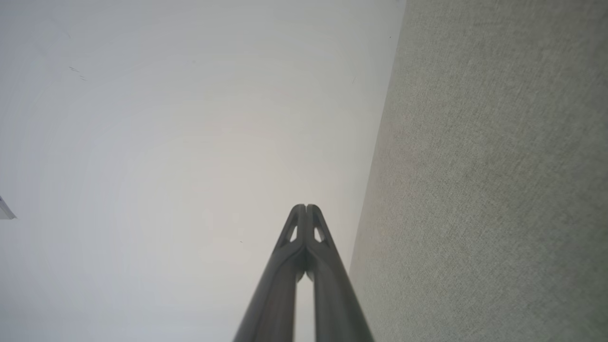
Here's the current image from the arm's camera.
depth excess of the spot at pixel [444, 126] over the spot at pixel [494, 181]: 0.051 meters.
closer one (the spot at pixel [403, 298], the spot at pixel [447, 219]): The spot at pixel [447, 219].
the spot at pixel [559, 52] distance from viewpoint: 0.108 meters.
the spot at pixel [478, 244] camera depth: 0.164 meters.
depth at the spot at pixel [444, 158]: 0.201 meters.
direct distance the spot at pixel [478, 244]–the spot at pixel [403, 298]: 0.149 meters.
